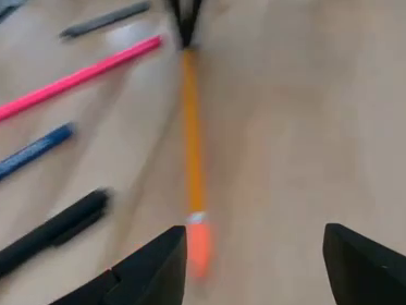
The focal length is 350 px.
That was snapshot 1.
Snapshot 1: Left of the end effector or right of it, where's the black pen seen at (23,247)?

left

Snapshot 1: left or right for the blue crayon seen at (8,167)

left

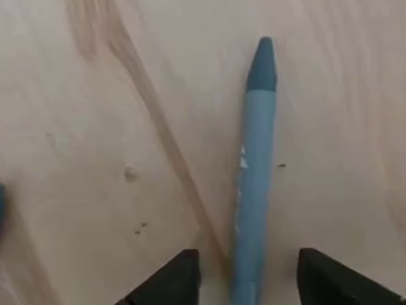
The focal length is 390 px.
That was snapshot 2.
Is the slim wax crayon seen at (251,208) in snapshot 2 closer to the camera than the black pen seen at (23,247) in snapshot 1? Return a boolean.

true

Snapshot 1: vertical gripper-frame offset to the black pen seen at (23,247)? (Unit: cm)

3.3 down

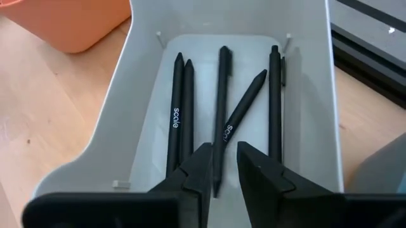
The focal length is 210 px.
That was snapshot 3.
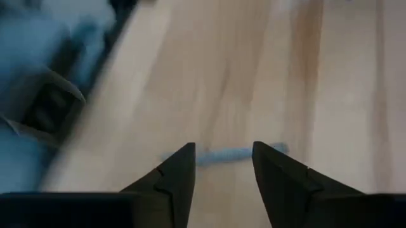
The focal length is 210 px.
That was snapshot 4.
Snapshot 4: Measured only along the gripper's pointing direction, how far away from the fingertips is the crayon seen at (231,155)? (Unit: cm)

3.2

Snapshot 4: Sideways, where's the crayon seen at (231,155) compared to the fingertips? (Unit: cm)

1.0 right

